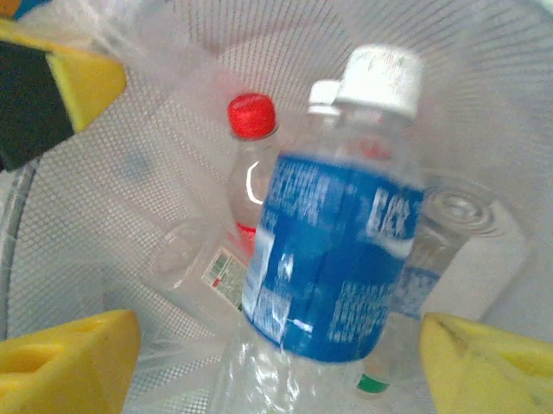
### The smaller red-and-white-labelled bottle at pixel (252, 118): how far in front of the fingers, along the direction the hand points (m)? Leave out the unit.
0.139

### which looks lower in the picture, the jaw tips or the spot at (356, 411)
the spot at (356, 411)

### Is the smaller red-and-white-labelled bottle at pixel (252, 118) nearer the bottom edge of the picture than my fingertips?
no

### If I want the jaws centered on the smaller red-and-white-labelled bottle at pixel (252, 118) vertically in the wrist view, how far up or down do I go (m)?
up by 0.028

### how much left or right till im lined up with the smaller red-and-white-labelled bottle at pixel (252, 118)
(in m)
left by 0.016

